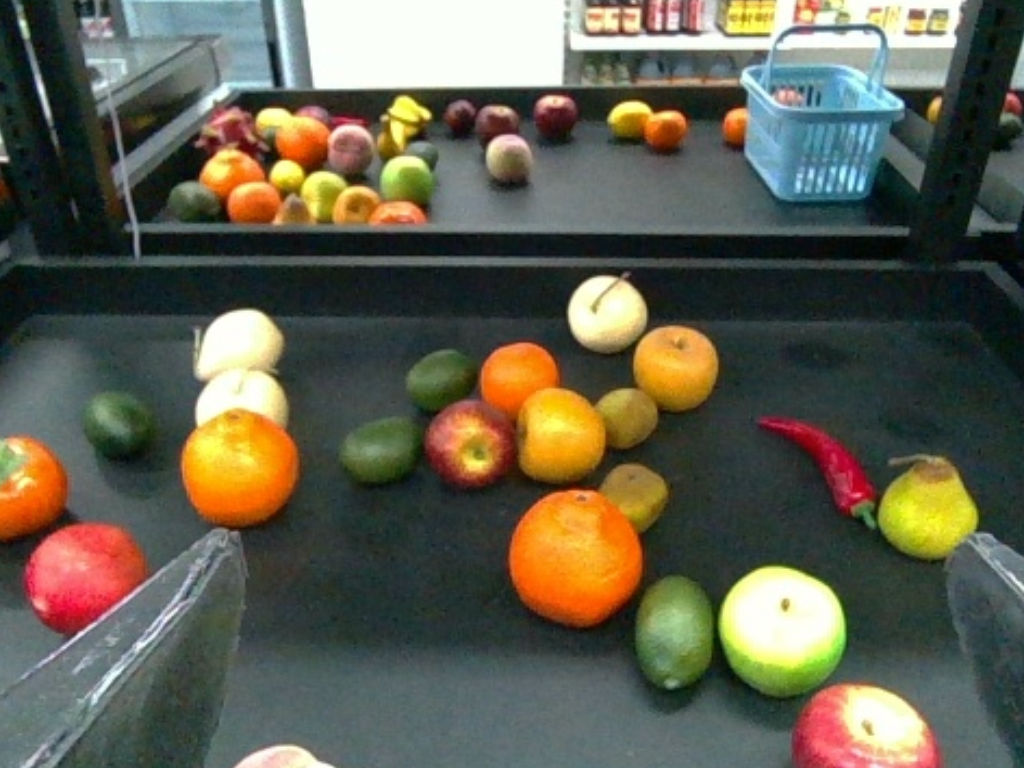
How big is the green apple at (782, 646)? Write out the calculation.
Actual span ≈ 8.6 cm
Edge pixels: (782, 567), (782, 695)
Span in the image = 695 - 567 = 128 px
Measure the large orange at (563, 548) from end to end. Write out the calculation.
Actual span ≈ 9.7 cm
Edge pixels: (527, 512), (622, 607)
Span in the image = √((622 - 527)² + (607 - 512)²) = 134 px
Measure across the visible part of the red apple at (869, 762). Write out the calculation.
Actual span ≈ 8.1 cm
Edge pixels: (792, 762), (940, 762)
Span in the image = 940 - 792 = 148 px
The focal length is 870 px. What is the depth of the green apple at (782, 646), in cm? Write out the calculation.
Depth = focal length × actual span / span in the image = 870 × 8.6 / 128 = 58.5 cm
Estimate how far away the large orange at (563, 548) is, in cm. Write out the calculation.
Depth = focal length × actual span / span in the image = 870 × 9.7 / 134 = 63.0 cm
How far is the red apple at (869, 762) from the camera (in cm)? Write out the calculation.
Depth = focal length × actual span / span in the image = 870 × 8.1 / 148 = 47.6 cm
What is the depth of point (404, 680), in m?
0.608
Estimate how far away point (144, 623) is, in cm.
8.3
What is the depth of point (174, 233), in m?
1.142
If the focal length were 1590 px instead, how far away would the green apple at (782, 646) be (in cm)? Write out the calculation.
Depth = focal length × actual span / span in the image = 1590 × 8.6 / 128 = 106.8 cm
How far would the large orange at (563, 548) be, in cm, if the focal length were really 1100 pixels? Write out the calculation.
Depth = focal length × actual span / span in the image = 1100 × 9.7 / 134 = 79.6 cm
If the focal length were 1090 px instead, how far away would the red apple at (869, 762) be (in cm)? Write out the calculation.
Depth = focal length × actual span / span in the image = 1090 × 8.1 / 148 = 59.7 cm
